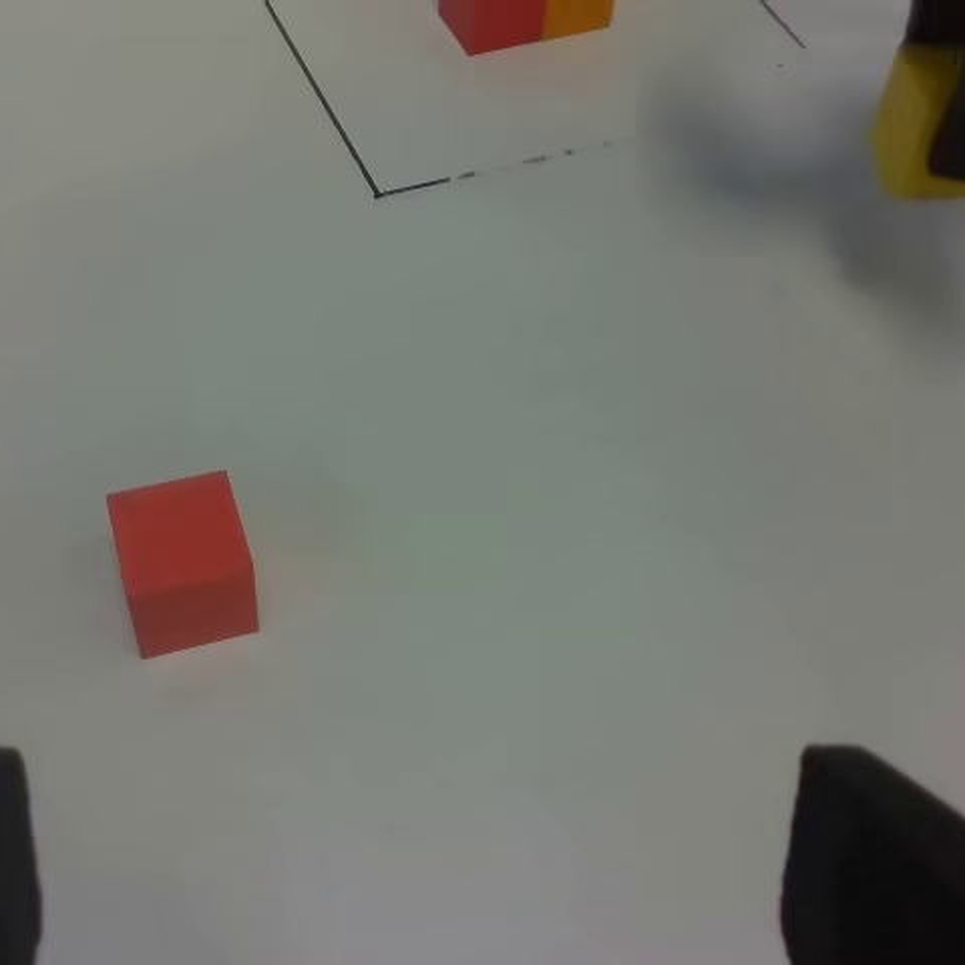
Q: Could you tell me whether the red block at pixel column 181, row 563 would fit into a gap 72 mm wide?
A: Yes.
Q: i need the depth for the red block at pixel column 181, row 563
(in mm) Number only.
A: 379
